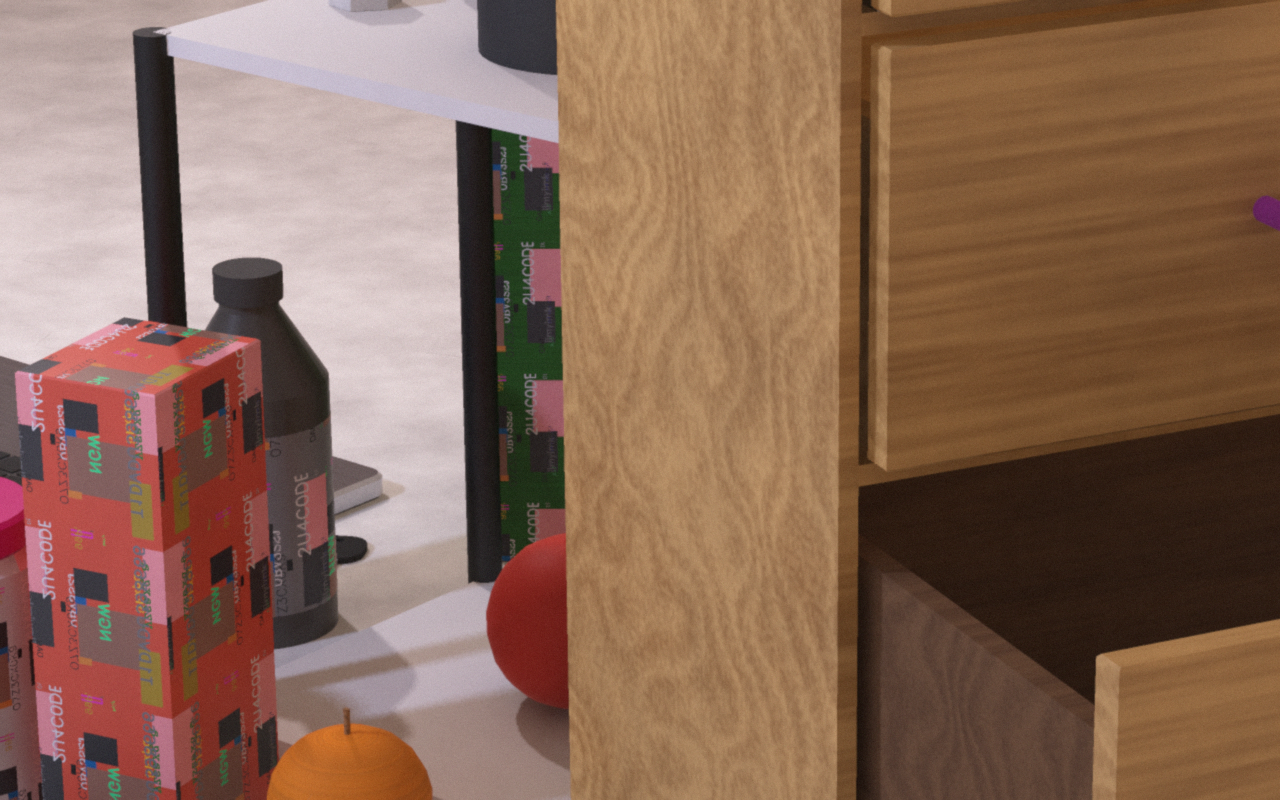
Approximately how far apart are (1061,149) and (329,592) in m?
0.682

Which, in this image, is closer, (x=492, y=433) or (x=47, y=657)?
(x=47, y=657)

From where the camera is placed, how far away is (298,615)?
1.776 meters

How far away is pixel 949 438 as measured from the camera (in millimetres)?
1190

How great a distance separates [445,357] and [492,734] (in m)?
0.497

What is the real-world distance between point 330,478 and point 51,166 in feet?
2.490

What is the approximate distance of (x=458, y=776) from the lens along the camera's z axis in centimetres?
163.3

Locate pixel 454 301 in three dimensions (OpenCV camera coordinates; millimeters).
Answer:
(-101, -53, 2228)

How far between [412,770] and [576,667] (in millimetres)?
159

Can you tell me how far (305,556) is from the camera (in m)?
1.770

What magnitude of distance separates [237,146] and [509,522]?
0.715 m

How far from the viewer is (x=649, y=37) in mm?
1272

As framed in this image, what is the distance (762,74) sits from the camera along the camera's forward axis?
1.199m

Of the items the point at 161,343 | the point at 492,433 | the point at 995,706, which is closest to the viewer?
the point at 995,706

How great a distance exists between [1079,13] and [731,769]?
300 mm

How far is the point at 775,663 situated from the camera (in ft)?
4.112

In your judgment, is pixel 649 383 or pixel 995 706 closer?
pixel 995 706

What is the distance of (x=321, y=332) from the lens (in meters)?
2.180

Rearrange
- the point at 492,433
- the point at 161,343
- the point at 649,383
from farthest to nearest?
1. the point at 492,433
2. the point at 161,343
3. the point at 649,383

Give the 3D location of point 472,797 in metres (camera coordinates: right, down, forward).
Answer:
(-0.066, 0.156, 1.614)

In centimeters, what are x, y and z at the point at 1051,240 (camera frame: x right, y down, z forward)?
(11.8, -4.6, 118.4)

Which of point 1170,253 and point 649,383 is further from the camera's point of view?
point 649,383

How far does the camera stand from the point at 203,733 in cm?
156.4
